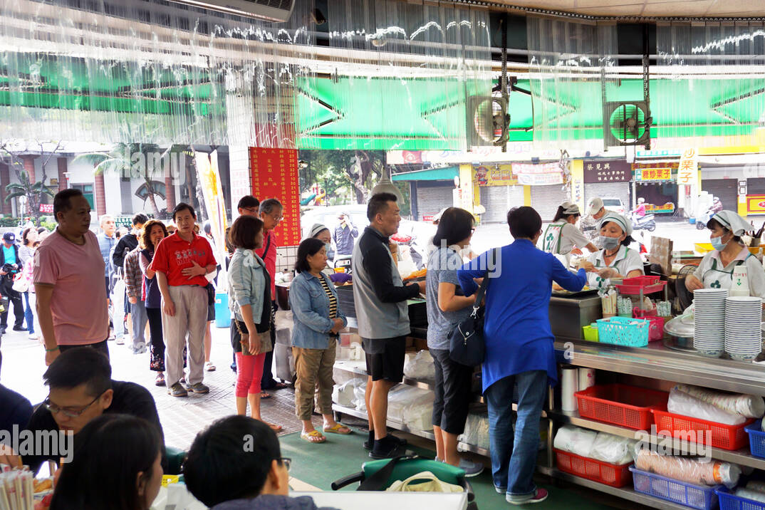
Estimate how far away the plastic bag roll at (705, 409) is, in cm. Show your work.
Edges: (668, 398), (744, 423)
Actual size ~ 38.5 cm
Size in the image = sqrt((744 - 668)**2 + (423 - 398)**2) = 80 px
Focal length ~ 670 px
Distance from the camera = focal length * actual size / size in the image = 670 * 38.5 / 80 = 322.4 cm
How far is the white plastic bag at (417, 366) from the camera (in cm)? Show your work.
Edges: (403, 366), (434, 366)
Actual size ~ 21.8 cm
Size in the image = 434 - 403 = 31 px
Distance from the camera = focal length * actual size / size in the image = 670 * 21.8 / 31 = 471.2 cm
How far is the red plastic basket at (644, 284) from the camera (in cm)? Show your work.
Edges: (616, 286), (666, 284)
Actual size ~ 29.1 cm
Size in the image = sqrt((666 - 616)**2 + (286 - 284)**2) = 50 px
Distance from the camera = focal length * actual size / size in the image = 670 * 29.1 / 50 = 389.9 cm
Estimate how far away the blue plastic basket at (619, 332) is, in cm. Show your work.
Edges: (597, 328), (648, 334)
Actual size ~ 27.9 cm
Size in the image = sqrt((648 - 597)**2 + (334 - 328)**2) = 51 px
Distance from the camera = focal length * actual size / size in the image = 670 * 27.9 / 51 = 366.5 cm
